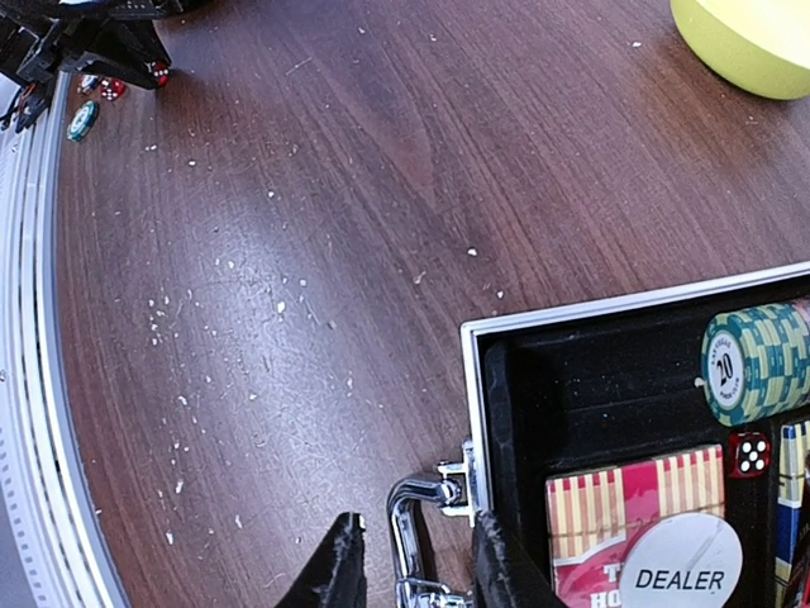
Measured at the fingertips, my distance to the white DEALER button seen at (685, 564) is 98 mm.
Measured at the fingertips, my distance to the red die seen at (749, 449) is 124 mm.
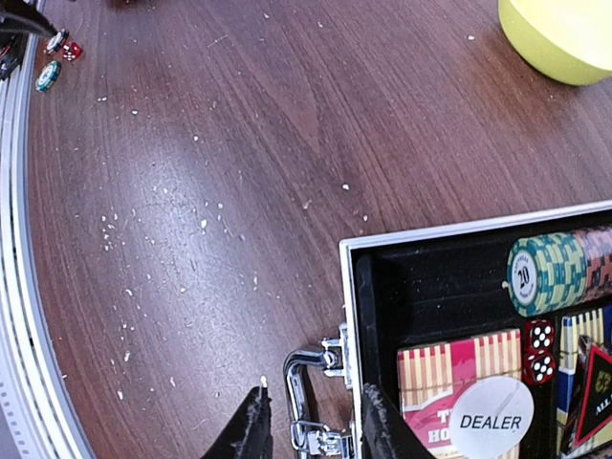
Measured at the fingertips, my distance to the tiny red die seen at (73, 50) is 397 mm.
